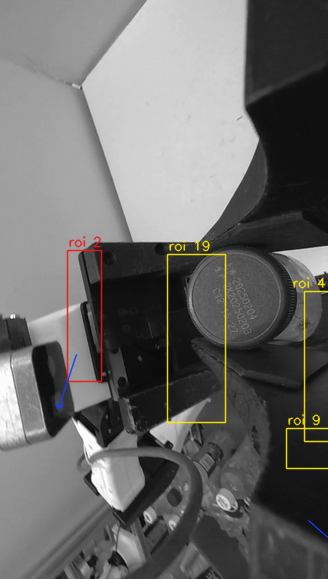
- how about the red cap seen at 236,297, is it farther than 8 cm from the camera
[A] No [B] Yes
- [B] Yes
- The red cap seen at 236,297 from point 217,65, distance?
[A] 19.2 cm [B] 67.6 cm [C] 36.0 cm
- [B] 67.6 cm
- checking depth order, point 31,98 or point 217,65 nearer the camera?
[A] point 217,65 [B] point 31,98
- [A] point 217,65
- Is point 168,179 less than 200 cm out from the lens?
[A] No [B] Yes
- [B] Yes
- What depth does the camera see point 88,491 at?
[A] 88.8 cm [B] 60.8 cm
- [B] 60.8 cm
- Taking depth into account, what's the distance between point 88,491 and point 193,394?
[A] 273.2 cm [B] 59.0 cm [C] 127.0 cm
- [B] 59.0 cm
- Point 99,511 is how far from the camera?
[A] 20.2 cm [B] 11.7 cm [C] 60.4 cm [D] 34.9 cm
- [C] 60.4 cm
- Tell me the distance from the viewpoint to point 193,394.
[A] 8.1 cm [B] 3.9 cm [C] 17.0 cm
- [C] 17.0 cm
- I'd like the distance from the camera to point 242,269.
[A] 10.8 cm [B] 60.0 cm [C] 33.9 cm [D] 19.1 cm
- [A] 10.8 cm
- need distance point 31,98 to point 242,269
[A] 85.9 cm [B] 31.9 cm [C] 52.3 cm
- [A] 85.9 cm
